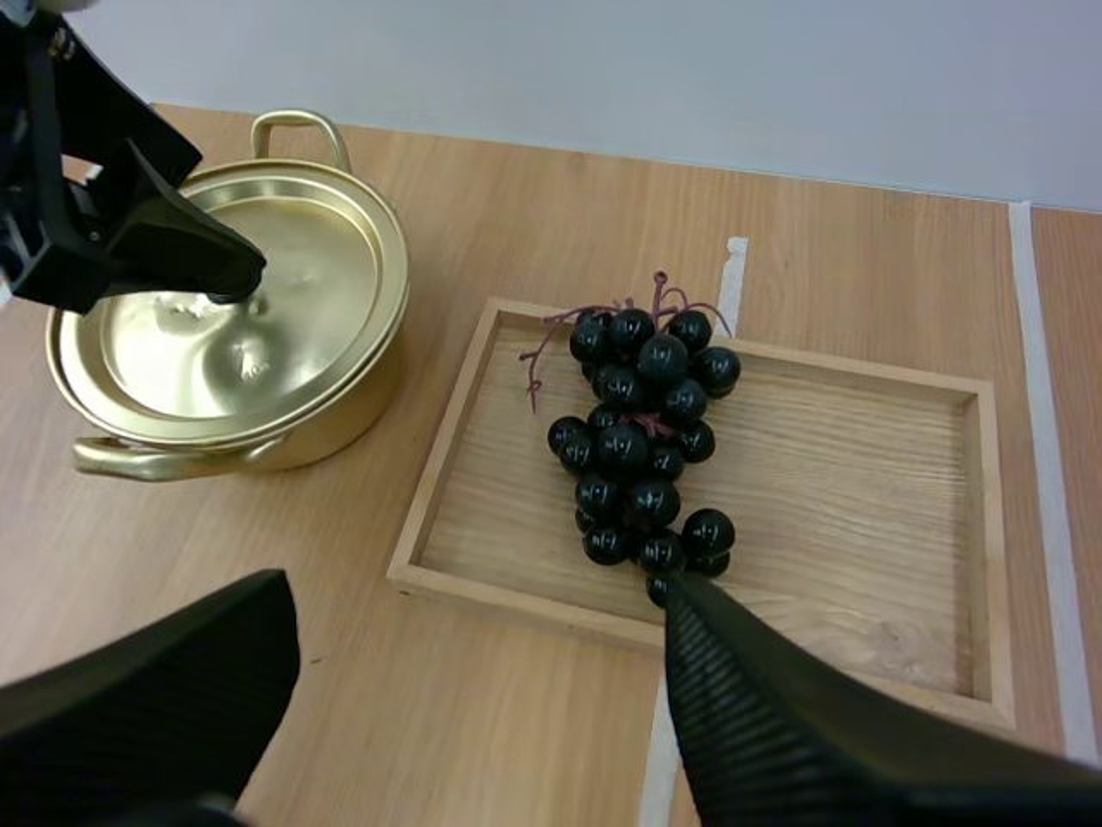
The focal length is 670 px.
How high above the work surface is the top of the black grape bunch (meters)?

Its top is 0.071 m up.

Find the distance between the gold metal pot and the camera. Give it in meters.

The depth is 0.292 m.

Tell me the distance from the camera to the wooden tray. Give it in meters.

Roughly 0.313 m from the viewpoint.

